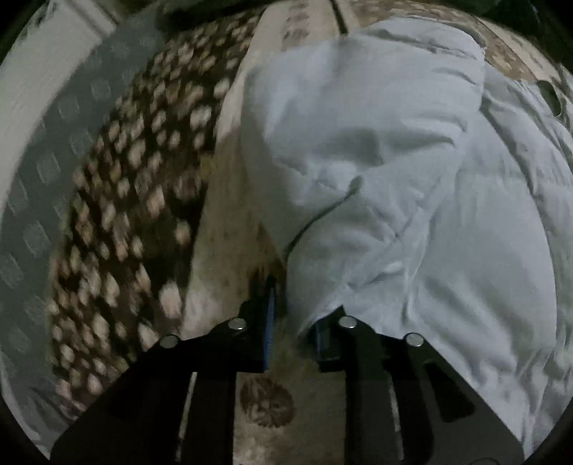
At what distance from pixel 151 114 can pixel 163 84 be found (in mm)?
112

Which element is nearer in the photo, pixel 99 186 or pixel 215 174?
pixel 215 174

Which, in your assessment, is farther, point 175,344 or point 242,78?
point 242,78

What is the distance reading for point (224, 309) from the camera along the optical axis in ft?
0.599

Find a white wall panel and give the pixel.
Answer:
(39,82)

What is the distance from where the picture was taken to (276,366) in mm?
149

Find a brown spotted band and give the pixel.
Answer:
[125, 214]

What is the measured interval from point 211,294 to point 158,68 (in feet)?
2.084

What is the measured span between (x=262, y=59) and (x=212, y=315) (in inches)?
14.77

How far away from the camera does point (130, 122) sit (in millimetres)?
345

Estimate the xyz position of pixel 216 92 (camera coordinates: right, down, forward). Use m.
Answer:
(-0.110, -0.218, 0.284)

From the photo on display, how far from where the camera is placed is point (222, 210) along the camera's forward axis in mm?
213

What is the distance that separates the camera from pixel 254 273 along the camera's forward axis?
184mm

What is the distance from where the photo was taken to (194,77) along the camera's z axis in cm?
32.4

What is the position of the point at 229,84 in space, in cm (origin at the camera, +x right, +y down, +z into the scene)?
(-8.9, -22.8, 28.1)

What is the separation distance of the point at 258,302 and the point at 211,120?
0.872 ft

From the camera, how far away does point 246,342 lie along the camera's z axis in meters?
0.070

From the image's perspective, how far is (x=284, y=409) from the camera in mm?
137
